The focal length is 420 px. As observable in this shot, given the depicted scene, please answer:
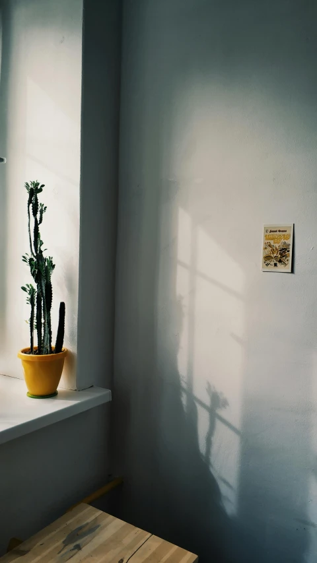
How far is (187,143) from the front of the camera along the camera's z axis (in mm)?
1803

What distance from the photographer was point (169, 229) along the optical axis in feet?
6.08

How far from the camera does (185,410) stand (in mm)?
1832

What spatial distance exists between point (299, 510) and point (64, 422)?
38.7 inches

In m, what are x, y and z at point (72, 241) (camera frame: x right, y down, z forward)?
(-0.37, -0.17, 1.80)

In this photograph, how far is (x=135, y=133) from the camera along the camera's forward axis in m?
1.95

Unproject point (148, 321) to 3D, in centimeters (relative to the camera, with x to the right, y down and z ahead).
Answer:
(-5, 19, 193)

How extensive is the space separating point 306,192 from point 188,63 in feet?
2.57

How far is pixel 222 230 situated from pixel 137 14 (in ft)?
3.64

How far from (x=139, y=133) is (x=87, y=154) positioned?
0.93 feet

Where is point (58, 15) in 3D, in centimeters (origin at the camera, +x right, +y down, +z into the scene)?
(-44, -116, 182)

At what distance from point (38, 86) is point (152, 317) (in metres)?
1.17

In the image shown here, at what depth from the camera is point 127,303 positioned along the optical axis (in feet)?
6.50

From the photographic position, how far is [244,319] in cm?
167

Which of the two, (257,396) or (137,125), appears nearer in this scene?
(257,396)

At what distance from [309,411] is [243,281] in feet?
1.78

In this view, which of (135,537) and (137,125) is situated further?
(137,125)

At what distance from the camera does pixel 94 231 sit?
1.88 metres

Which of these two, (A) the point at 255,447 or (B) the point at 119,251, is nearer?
(A) the point at 255,447

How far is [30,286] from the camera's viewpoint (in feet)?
5.63

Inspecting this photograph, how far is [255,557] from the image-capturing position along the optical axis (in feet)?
5.44
